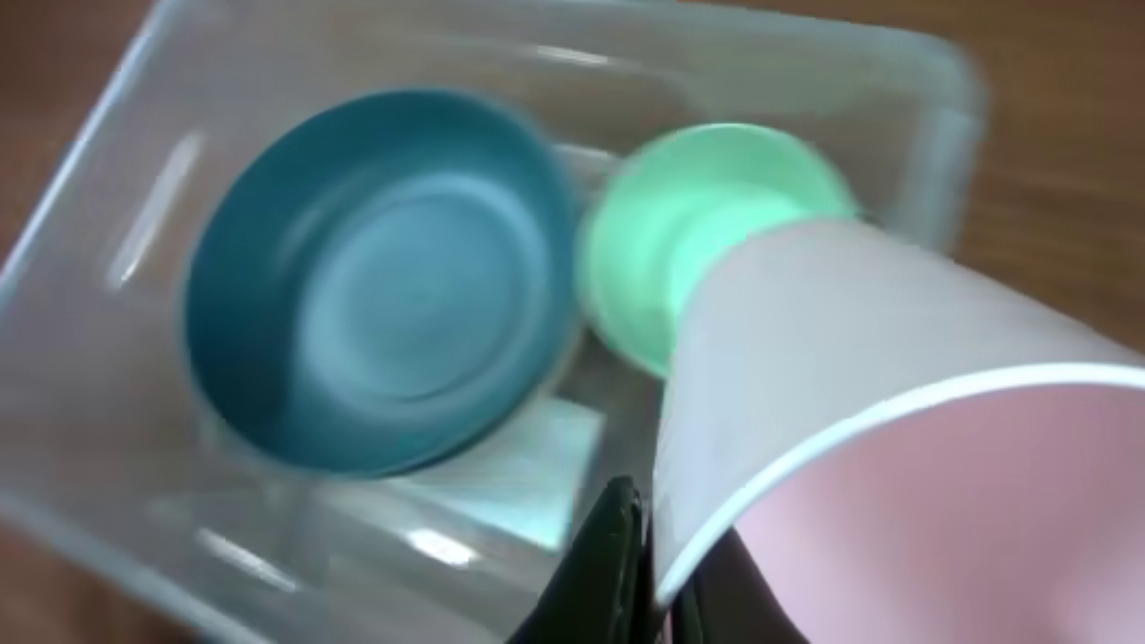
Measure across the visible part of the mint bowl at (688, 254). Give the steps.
Real size ≈ 12.2 cm
Edge pixels: (590, 318), (799, 139)
Size in pixels = √((799 − 590)² + (318 − 139)²) = 275 px
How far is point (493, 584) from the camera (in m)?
0.35
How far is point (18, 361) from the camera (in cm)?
35.2
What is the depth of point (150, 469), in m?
0.41
